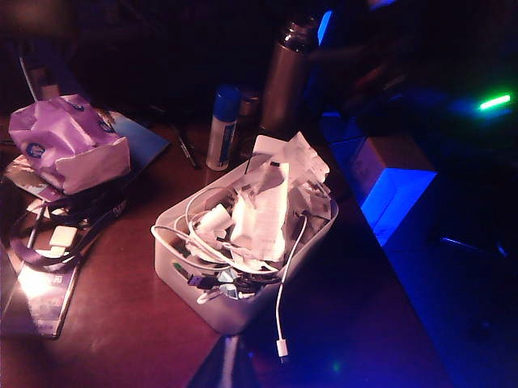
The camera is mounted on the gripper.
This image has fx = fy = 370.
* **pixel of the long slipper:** not in the image
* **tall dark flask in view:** yep
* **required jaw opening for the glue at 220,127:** 3.8 cm
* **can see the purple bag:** yep
